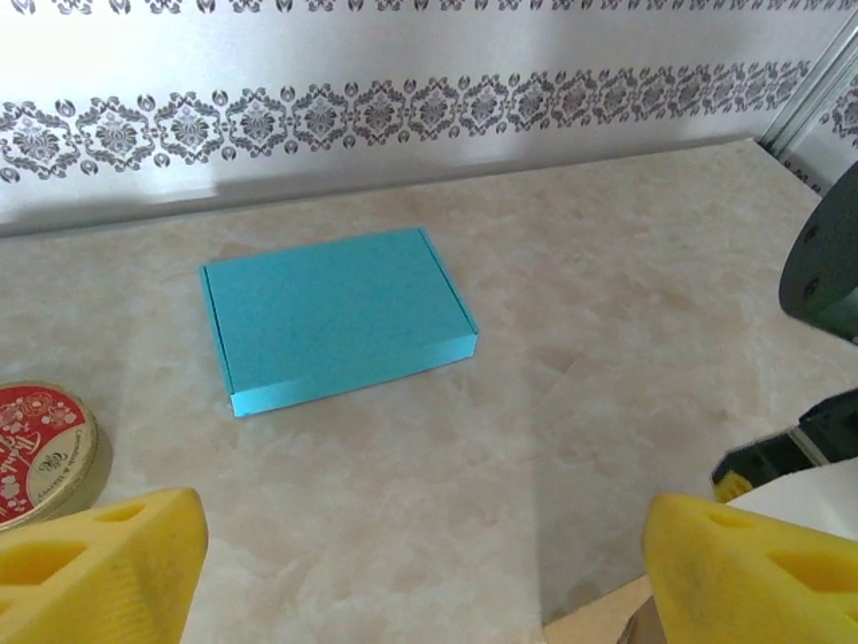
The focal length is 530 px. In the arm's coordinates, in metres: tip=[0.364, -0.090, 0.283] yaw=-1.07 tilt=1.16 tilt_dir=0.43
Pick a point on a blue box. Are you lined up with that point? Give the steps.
Blue box: pixel (341, 315)
Spot straight below the gripper: below the picture
Offset right in the picture: about -0.030 m
Offset up in the picture: about 0.241 m
Picture right, in the arm's axes = (cos(yaw), sin(yaw)) = (cos(-1.07), sin(-1.07)) = (0.480, -0.877)
Picture up, in the arm's axes = (-sin(yaw), cos(yaw)) = (0.877, 0.480)
Move = offset right * picture right + offset up * picture up = -0.030 * (0.480, -0.877) + 0.241 * (0.877, 0.480) = (0.197, 0.142) m
Target = tip + move = (0.364, -0.090) + (0.197, 0.142) = (0.561, 0.052) m
Length of the move = sqrt(0.197^2 + 0.142^2) = 0.243 m
Lined up (within 0.02 m)? 0.243 >= 0.02, so no
